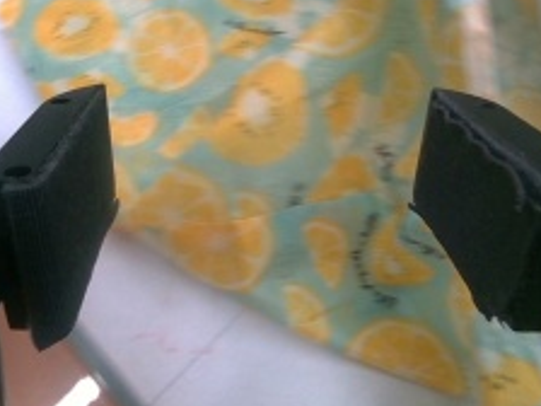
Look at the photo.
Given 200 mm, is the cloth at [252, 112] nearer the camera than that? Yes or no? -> no
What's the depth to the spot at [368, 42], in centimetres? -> Somewhere near 29.3 cm.
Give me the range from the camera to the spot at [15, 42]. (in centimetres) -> The camera is 27.5 cm from the spot at [15, 42].
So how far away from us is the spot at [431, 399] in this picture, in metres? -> The camera is 0.231 m from the spot at [431, 399].
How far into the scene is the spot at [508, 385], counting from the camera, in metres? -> It's roughly 0.224 m from the lens.
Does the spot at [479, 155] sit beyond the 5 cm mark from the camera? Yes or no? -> yes
